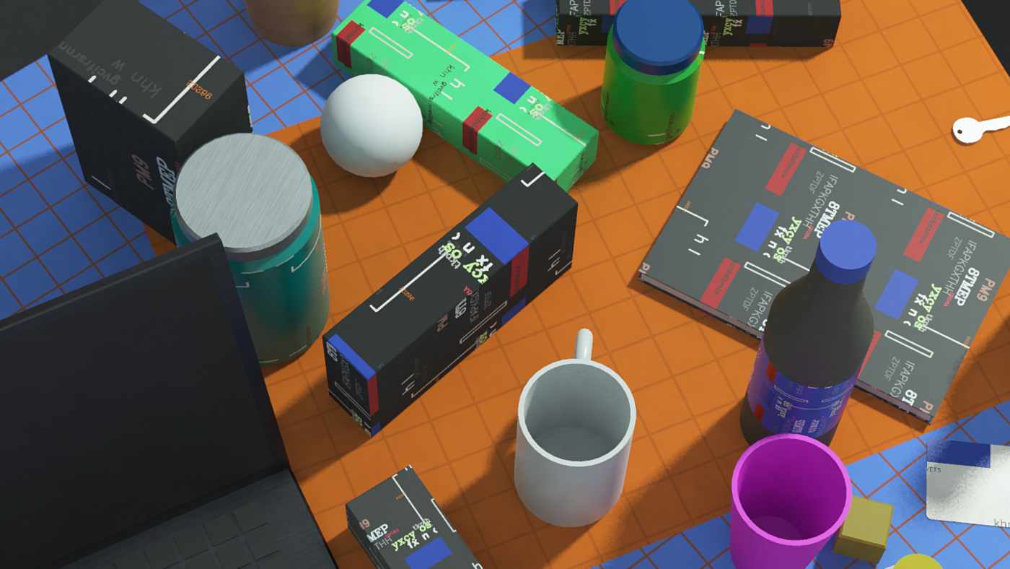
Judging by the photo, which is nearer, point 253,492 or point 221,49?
point 253,492

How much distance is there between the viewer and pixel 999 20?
5.984 ft

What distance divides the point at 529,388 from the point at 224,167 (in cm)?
21.8

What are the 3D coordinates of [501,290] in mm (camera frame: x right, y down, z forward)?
(-2, 4, 1313)

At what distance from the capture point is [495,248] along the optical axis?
1.290 meters

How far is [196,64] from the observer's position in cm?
126.9

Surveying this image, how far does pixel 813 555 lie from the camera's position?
123.4 centimetres

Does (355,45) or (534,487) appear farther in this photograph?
(355,45)

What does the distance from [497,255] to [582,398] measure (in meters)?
0.100

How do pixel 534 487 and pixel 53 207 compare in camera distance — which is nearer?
pixel 534 487

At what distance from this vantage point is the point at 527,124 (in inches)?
54.62

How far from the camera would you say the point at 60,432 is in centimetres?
120.0

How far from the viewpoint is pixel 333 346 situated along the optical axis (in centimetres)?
125.8

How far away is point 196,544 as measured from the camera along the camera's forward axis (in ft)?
4.183

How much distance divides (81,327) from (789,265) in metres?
0.467

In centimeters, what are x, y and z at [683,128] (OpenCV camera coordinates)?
(11.9, -10.4, 142.2)

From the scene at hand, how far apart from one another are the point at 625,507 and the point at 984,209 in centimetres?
32.3

